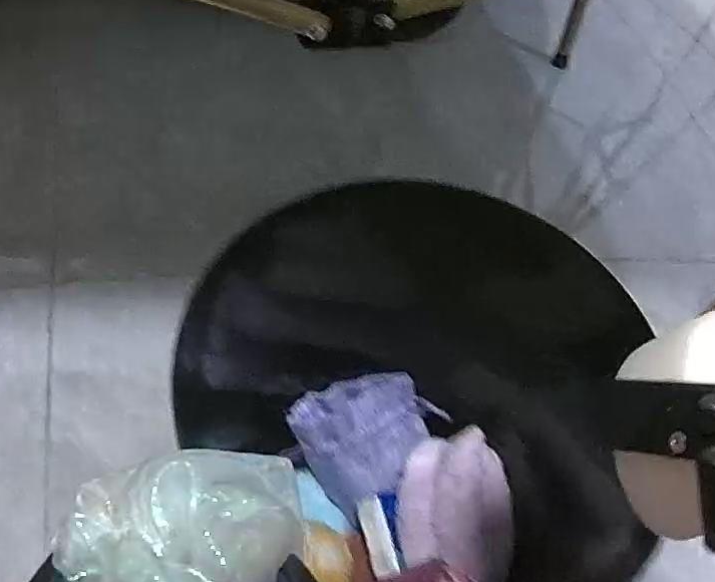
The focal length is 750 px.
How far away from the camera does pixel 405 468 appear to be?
0.463 m

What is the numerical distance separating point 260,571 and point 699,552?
0.567 m

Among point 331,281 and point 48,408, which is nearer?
point 331,281

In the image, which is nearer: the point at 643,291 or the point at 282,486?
the point at 282,486

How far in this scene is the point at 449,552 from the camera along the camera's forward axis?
425mm

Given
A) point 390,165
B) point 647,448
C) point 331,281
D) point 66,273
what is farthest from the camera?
point 390,165

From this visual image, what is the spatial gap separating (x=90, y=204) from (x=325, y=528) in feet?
1.308

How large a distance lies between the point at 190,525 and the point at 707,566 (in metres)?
0.579

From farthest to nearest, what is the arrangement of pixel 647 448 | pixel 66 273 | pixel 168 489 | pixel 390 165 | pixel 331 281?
pixel 390 165, pixel 66 273, pixel 331 281, pixel 647 448, pixel 168 489

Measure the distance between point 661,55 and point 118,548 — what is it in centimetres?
111.6

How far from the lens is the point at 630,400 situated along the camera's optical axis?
178mm

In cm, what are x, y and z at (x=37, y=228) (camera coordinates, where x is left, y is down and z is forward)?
(29.0, -6.3, 64.4)

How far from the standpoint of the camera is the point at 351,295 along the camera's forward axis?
0.419 meters

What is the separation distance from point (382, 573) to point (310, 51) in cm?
62.2

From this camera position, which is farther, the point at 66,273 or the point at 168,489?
the point at 66,273

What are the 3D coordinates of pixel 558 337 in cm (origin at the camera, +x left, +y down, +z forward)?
(-10.5, 2.2, 38.2)

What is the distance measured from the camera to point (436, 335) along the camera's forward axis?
0.444m

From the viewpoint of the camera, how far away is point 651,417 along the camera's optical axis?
0.553ft

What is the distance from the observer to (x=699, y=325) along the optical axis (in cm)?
18.9

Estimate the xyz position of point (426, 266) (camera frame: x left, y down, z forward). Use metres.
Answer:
(-0.037, -0.013, 0.401)

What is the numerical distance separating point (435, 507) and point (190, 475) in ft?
1.059

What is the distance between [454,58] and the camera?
2.969 feet

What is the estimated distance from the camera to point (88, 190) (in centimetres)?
68.2
